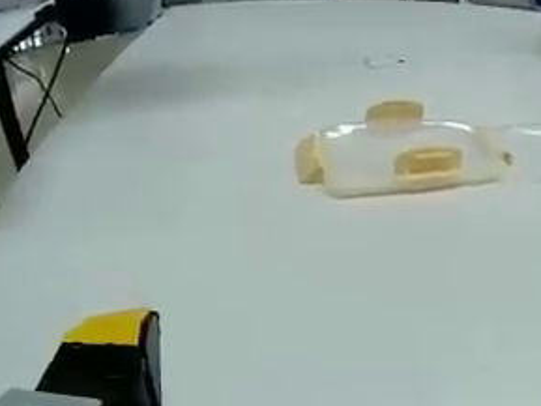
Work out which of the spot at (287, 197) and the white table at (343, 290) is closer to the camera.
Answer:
the white table at (343, 290)
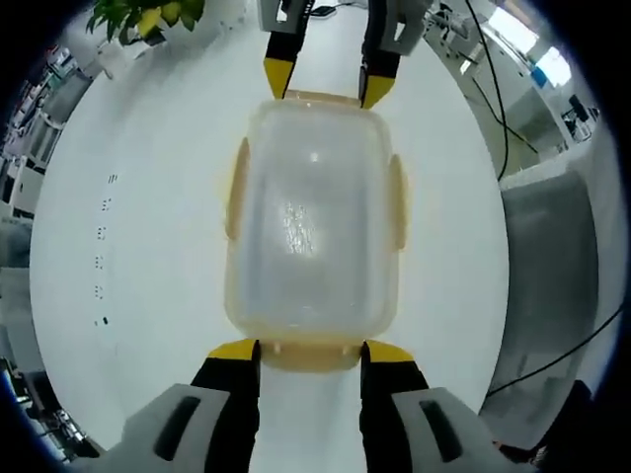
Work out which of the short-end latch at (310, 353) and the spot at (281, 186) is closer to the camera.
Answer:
the short-end latch at (310, 353)
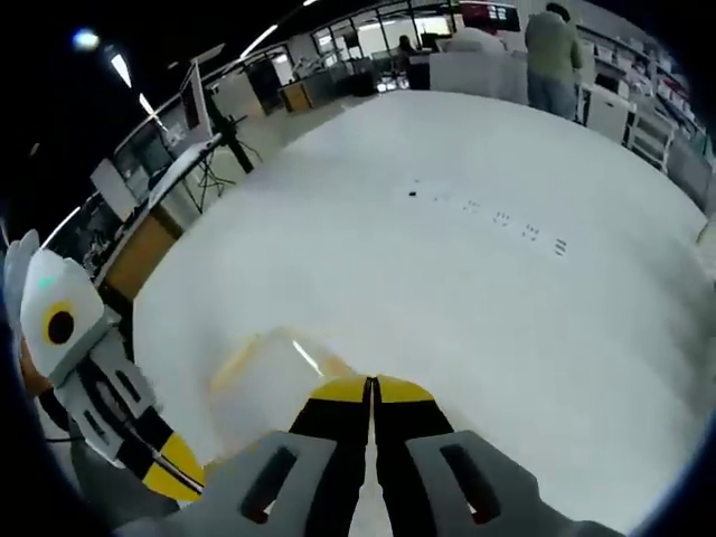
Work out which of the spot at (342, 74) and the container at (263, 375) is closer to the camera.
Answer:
the container at (263, 375)
